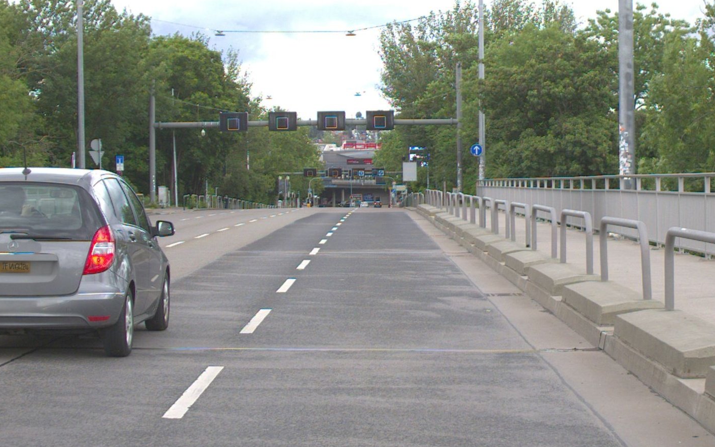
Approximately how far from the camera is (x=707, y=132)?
127 feet

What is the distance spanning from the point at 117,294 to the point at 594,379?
3.72 metres

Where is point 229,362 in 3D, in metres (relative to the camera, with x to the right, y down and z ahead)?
(-1.05, 1.14, 14.37)

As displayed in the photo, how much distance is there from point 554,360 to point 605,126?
63938mm

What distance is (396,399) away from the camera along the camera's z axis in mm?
11872

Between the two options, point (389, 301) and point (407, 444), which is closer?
point (407, 444)

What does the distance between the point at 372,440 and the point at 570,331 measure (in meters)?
7.43

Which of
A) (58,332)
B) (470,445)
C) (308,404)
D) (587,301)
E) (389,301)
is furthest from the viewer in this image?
(389,301)

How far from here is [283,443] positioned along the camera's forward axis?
9.84 metres

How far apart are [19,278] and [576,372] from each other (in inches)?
172

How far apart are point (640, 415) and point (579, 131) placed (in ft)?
219

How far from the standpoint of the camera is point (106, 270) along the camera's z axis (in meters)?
13.4

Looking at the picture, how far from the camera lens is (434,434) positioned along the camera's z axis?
33.6 ft

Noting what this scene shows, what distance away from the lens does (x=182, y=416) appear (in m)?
10.9

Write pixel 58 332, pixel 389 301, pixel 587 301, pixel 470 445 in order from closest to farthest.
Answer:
1. pixel 470 445
2. pixel 58 332
3. pixel 587 301
4. pixel 389 301

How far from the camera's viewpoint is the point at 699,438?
10.1 m

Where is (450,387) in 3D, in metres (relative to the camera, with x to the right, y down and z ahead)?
(0.67, 1.19, 12.61)

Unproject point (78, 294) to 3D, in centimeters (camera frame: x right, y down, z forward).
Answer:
(-212, 54, 1328)

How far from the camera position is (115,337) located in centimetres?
1348

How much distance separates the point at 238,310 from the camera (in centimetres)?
1980

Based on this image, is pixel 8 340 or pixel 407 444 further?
pixel 8 340

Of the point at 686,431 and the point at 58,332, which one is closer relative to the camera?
the point at 686,431

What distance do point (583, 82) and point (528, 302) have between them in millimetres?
57661
